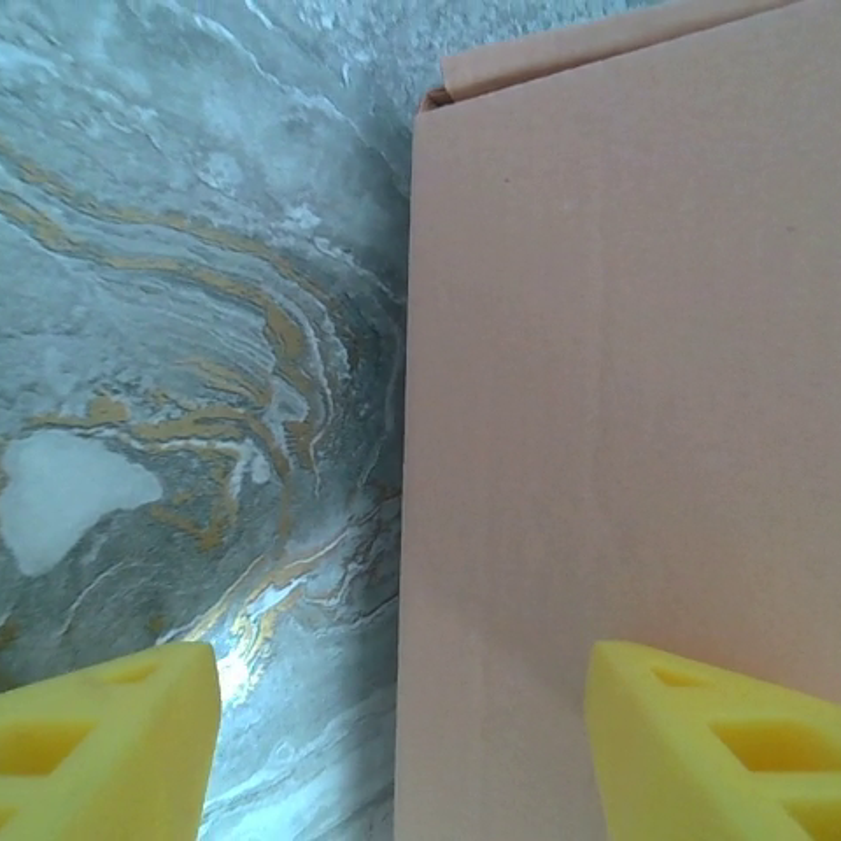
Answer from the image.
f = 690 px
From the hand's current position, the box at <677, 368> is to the right.
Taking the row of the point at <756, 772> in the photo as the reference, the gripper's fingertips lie above it.
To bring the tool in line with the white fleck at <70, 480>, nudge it left.
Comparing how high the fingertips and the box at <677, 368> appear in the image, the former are lower.
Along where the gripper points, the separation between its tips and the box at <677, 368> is 0.6 cm.
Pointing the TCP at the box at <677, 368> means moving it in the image up.
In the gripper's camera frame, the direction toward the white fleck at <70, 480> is up.
